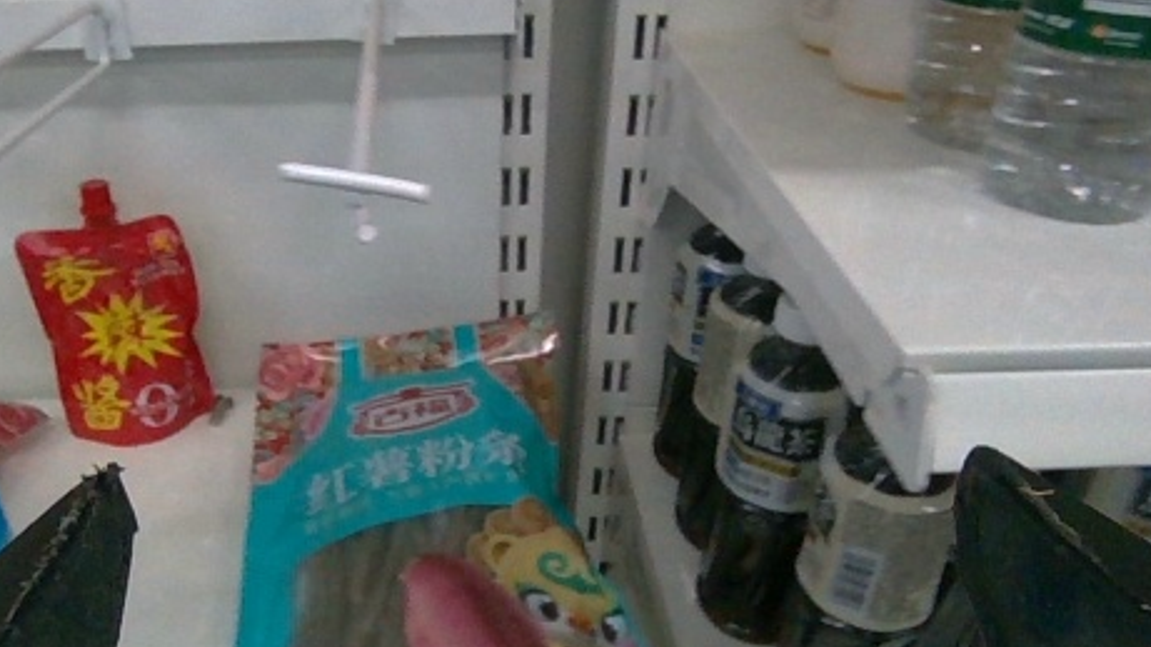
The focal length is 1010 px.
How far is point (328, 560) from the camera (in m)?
0.509
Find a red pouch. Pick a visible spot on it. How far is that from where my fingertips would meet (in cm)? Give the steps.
Where the fingertips would meet: pixel (532, 517), depth ≈ 10.0 cm
Red pouch: pixel (111, 283), depth ≈ 59.5 cm
Forward = object depth - fingertip depth = 59.5 - 10.0 = 49.5 cm
Right of the fingertips ≈ -20.6 cm
Down from the fingertips ≈ -2.7 cm
Straight-line distance = √(forward² + right² + down²) = √(49.5² + (-20.6)² + (-2.7)²) = 53.7 cm
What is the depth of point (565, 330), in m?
0.750
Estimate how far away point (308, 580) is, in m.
0.504
